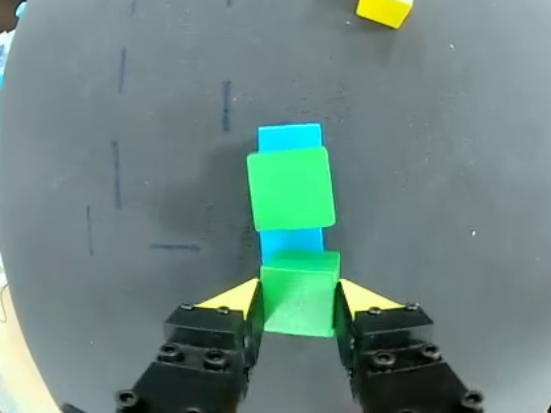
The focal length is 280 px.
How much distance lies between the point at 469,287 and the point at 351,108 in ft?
0.489

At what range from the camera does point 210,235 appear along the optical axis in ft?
0.557

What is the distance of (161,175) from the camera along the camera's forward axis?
0.169m

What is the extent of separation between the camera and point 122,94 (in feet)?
0.547

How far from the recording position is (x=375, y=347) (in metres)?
0.067

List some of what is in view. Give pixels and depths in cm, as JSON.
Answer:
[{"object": "green cube", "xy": [299, 292], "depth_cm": 10.8}]

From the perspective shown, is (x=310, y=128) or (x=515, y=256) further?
(x=515, y=256)

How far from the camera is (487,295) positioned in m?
0.156

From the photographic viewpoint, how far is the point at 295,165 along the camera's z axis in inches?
3.99

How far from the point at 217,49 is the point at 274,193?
4.57 inches

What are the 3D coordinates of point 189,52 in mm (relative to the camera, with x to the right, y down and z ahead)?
(-60, -100, 159)

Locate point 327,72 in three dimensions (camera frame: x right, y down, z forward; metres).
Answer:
(0.030, -0.080, 0.152)

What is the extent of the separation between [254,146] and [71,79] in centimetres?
17.6

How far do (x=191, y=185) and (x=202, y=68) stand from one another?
0.075 meters

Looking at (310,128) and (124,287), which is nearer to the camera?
(310,128)

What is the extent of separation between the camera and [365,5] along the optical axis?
0.132 metres

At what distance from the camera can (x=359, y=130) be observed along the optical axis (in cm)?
15.4
